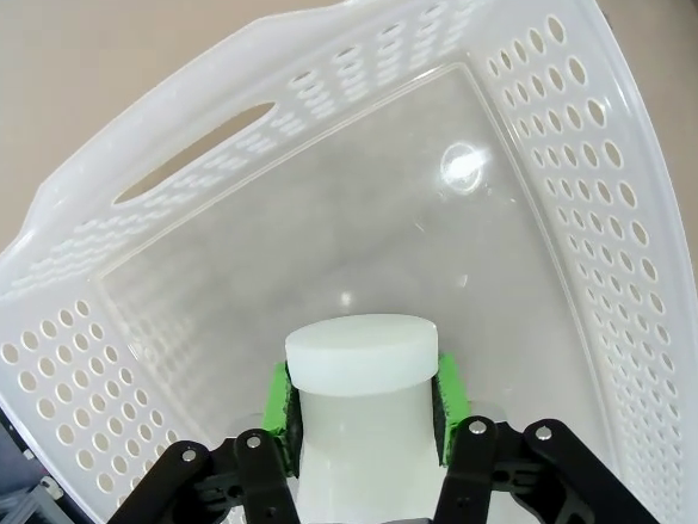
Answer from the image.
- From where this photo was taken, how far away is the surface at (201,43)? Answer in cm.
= 15.2
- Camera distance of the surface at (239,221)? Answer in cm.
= 16.7
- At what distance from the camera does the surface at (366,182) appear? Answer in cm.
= 16.3
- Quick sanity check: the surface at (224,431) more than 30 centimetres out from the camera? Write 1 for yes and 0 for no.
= 0
